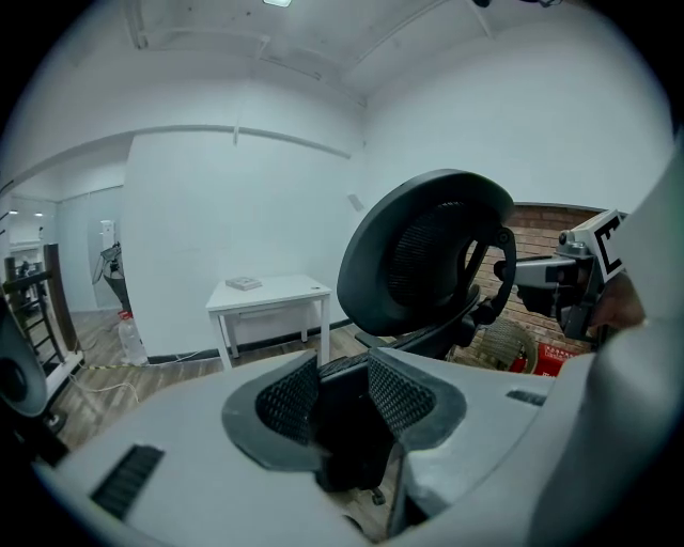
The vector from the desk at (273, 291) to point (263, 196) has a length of 3 ft.
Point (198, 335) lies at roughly 4 ft from the camera.
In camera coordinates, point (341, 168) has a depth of 5 ft.
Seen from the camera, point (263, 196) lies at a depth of 4 ft.
